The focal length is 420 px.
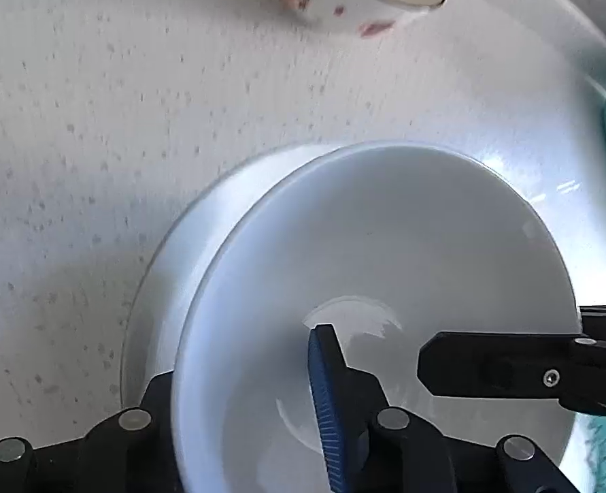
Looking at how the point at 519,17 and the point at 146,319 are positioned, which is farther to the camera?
the point at 519,17

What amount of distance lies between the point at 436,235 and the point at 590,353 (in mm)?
58

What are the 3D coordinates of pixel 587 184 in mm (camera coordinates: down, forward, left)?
(-65, 387, -318)

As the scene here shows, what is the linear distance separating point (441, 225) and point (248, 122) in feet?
0.432

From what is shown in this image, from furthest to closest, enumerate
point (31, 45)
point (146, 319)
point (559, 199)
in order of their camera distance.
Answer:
1. point (559, 199)
2. point (31, 45)
3. point (146, 319)

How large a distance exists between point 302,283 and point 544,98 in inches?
16.11

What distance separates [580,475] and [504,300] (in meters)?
0.307

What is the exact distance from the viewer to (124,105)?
0.612 ft

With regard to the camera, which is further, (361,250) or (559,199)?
(559,199)

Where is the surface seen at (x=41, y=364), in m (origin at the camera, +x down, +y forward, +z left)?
(0.050, 0.146, 0.107)

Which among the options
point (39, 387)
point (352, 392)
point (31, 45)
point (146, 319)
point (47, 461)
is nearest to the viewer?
point (47, 461)

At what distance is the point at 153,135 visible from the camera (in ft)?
0.624

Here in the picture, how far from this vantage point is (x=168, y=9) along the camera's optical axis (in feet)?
0.686

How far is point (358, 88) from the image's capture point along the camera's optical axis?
0.256 metres

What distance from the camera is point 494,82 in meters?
0.337

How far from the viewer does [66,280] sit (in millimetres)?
159

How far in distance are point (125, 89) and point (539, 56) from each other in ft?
1.511

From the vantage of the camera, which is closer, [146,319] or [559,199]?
[146,319]

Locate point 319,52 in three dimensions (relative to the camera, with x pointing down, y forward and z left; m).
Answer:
(-0.123, 0.249, -0.012)

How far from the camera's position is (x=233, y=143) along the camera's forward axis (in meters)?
0.208

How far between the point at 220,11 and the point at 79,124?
4.48 inches

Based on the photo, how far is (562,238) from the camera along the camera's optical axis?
0.333 metres

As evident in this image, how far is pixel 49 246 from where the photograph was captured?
0.158 metres
